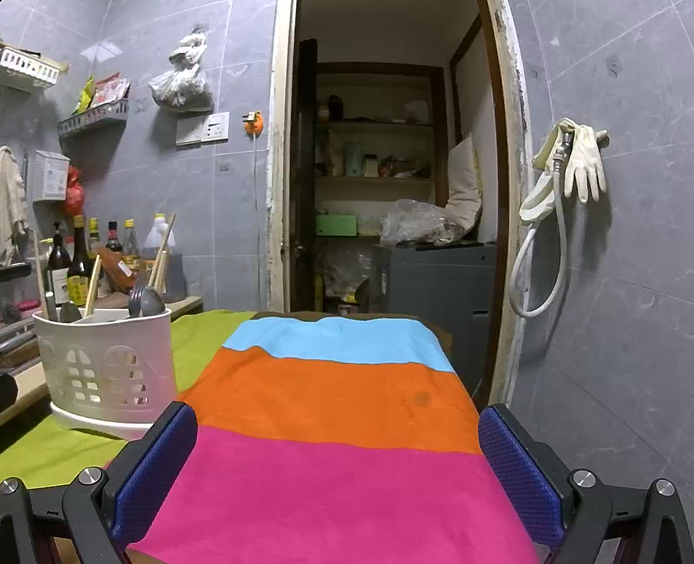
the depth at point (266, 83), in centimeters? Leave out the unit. 85.3
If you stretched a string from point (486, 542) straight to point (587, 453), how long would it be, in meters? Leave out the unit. 0.733
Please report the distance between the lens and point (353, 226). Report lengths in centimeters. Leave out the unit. 207.0
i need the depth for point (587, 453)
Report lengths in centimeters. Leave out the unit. 61.6
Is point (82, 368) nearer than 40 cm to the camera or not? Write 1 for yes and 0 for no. 1
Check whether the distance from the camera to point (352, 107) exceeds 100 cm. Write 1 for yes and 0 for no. 1
